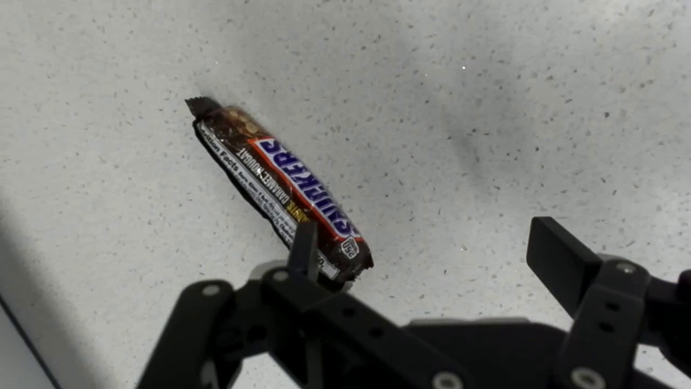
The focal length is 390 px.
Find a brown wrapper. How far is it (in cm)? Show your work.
Pixel: (272, 179)
Opposite edges: (199, 97), (358, 274)
Size in pixels = sqrt((358 - 199)**2 + (274 - 97)**2) = 238 px
Physical size ~ 13.1 cm
Distance from the camera = focal length * physical size / size in pixels = 390 * 13.1 / 238 = 21.5 cm
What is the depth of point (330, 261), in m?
0.215
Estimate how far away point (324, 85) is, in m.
0.216
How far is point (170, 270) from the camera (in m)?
0.293
